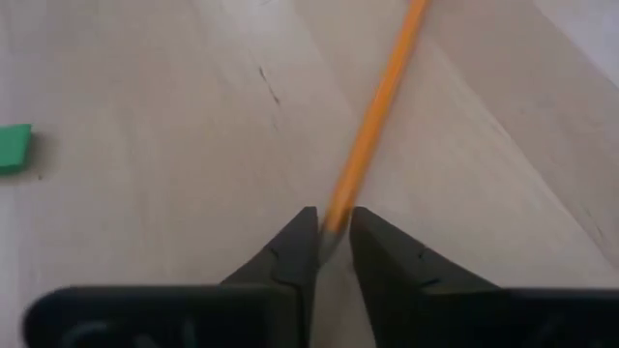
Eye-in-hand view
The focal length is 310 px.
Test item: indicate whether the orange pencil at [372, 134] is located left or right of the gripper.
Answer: Easy: right.
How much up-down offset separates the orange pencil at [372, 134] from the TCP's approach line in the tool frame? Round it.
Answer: You need 3 centimeters up.
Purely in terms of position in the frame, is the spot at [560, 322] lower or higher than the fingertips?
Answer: In the frame, the spot at [560, 322] appears lower than the fingertips.
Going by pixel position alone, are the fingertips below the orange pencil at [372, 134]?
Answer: Yes.
